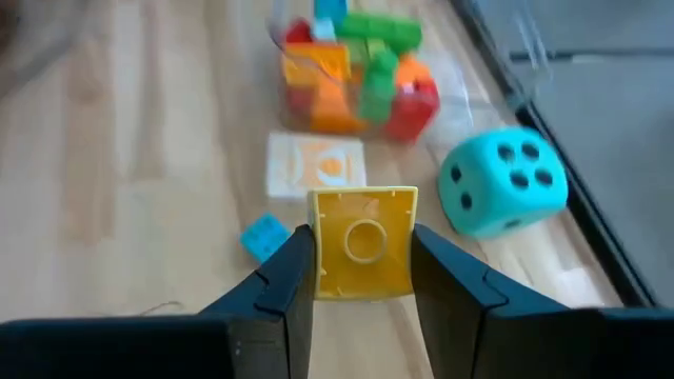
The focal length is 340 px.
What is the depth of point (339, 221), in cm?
9.5
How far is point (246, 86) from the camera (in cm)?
37.1
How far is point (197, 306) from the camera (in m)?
0.265
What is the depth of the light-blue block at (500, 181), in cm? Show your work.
Physical size ≈ 8.8 cm
Endpoints: (483, 133), (517, 226)
Apparent size = √((517 - 483)² + (226 - 133)²) = 99 px
Distance = focal length · physical size / apparent size = 340 · 8.8 / 99 = 30.2 cm
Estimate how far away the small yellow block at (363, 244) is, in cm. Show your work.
Physical size ≈ 3.1 cm
Endpoints: (362, 187), (365, 299)
Apparent size = √((365 - 362)² + (299 - 187)²) = 112 px
Distance = focal length · physical size / apparent size = 340 · 3.1 / 112 = 9.4 cm
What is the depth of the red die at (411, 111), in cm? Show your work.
Physical size ≈ 6.5 cm
Endpoints: (398, 139), (427, 81)
Apparent size = √((427 - 398)² + (139 - 81)²) = 65 px
Distance = focal length · physical size / apparent size = 340 · 6.5 / 65 = 34.0 cm
